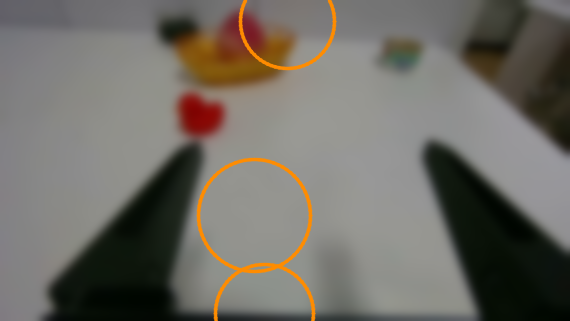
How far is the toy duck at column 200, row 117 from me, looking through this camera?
31.4 centimetres

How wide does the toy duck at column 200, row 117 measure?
5.0 centimetres

